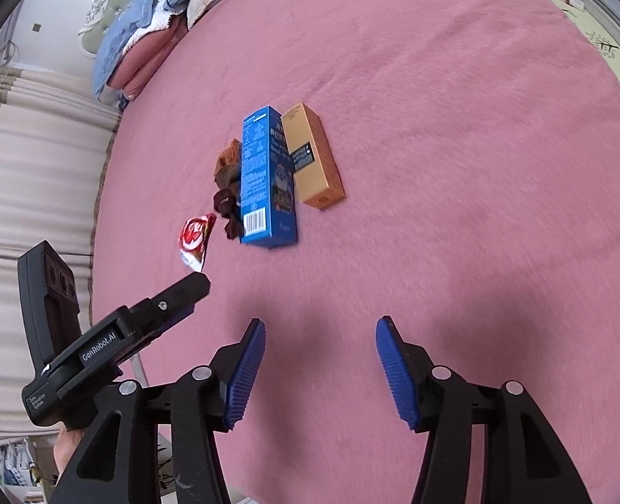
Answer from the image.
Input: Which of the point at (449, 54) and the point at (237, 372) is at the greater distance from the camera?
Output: point at (449, 54)
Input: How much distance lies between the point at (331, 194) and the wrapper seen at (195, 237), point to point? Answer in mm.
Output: 245
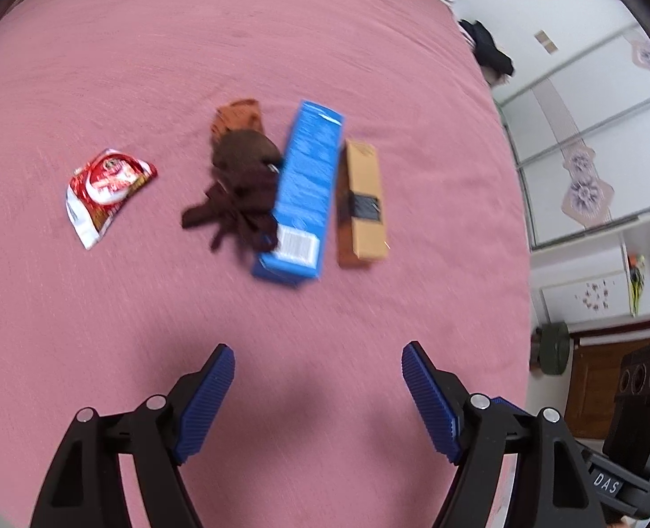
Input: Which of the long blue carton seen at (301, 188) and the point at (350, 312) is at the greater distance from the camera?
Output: point at (350, 312)
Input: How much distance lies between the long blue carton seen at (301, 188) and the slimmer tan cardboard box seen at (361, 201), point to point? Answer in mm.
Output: 62
